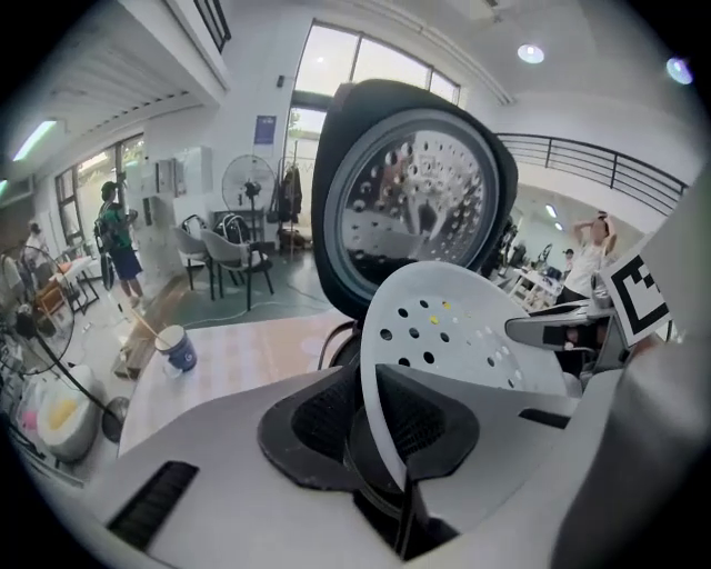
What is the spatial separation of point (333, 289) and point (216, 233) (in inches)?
54.21

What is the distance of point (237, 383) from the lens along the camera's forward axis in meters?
0.27

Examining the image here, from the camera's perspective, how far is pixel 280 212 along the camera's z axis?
235.8cm

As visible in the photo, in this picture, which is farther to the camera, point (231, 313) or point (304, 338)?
point (231, 313)

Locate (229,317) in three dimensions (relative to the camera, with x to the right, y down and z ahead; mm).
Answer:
(-1222, 312, 1311)

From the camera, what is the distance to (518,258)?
4404 millimetres

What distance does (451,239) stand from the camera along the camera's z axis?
20.9 centimetres

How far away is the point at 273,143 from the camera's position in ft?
6.28

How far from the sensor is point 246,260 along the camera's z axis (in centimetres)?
121.8

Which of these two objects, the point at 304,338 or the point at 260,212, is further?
the point at 260,212

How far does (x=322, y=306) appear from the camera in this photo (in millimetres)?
1740

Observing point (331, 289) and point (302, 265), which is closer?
point (331, 289)

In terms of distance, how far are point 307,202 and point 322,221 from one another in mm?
3071

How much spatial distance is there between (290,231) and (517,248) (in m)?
6.63

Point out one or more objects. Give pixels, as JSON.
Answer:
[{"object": "tray", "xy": [467, 335]}]

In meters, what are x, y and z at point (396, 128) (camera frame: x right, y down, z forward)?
(0.028, -0.125, 0.105)

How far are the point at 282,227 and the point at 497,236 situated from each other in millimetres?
2822

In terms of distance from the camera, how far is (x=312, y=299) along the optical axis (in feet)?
5.95
